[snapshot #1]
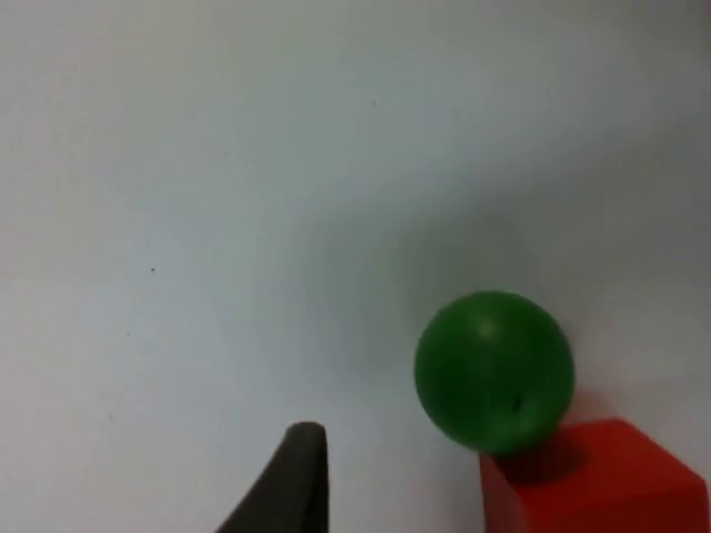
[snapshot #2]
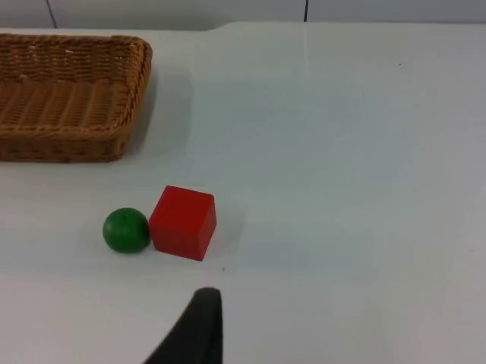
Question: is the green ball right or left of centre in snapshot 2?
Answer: left

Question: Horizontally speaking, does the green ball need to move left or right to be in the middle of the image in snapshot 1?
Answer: left

